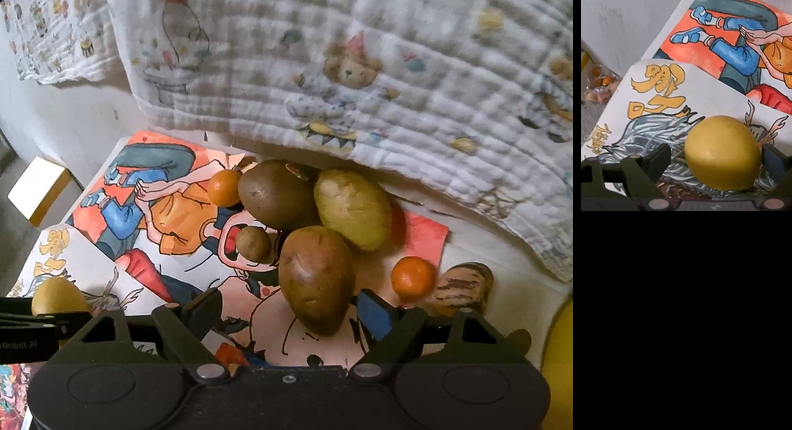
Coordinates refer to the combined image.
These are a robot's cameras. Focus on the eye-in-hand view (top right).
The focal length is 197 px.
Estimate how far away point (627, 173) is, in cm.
7.9
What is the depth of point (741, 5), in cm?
24.7
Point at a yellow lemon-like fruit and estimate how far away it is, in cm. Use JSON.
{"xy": [722, 151], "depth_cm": 12.8}
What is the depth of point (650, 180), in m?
0.075
